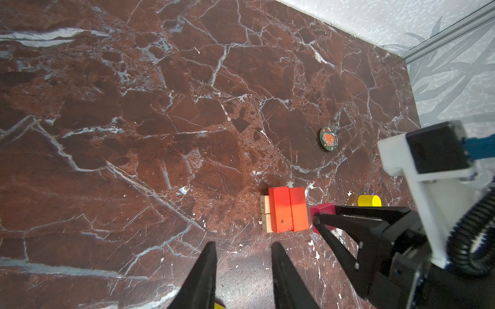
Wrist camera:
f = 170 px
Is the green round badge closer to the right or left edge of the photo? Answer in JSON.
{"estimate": "right"}
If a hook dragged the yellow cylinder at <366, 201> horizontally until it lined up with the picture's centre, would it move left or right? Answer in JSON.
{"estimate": "left"}
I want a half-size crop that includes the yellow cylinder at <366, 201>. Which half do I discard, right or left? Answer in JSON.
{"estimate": "left"}
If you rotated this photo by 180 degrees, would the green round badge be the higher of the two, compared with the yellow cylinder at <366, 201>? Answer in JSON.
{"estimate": "no"}
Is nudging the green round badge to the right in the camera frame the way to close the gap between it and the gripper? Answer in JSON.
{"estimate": "no"}
